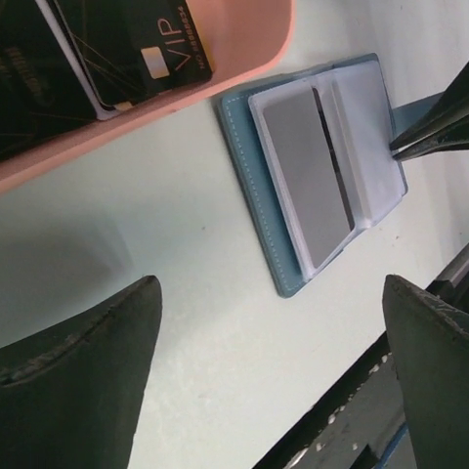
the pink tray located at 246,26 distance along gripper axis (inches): 3.8
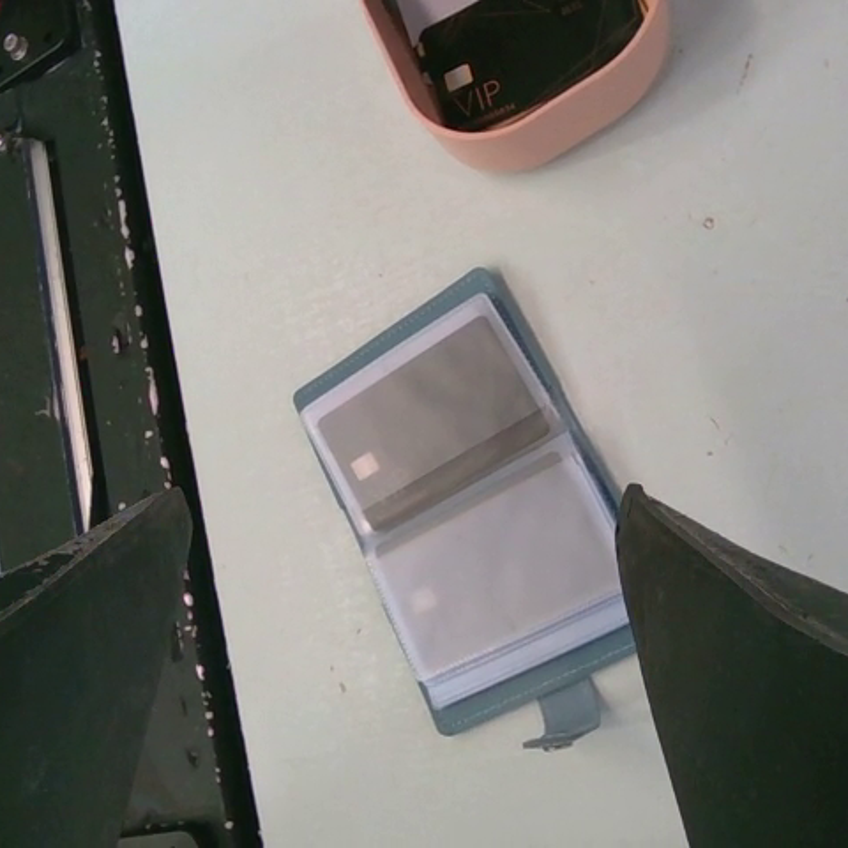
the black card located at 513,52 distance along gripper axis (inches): 9.1
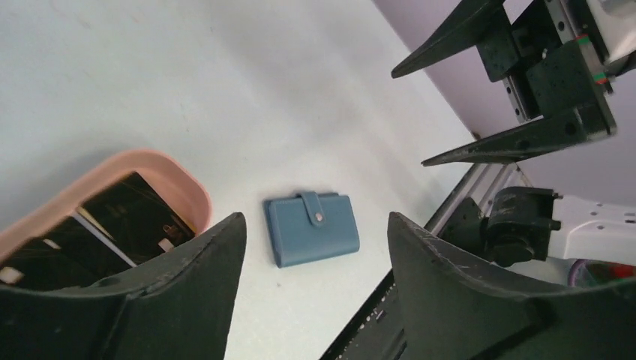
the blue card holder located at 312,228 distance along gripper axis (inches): 4.4
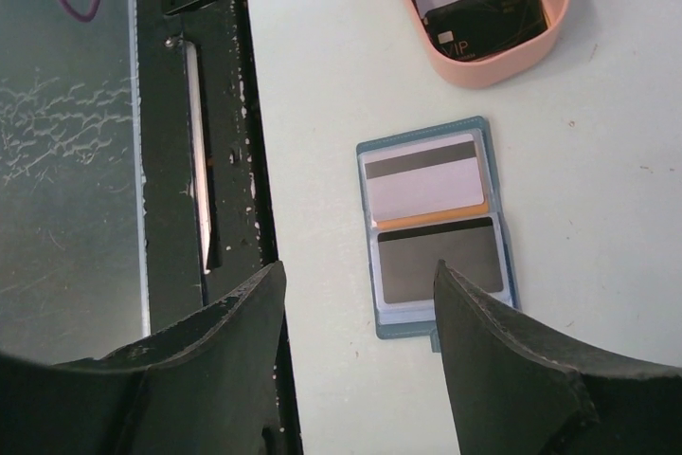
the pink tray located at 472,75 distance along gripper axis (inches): 7.7
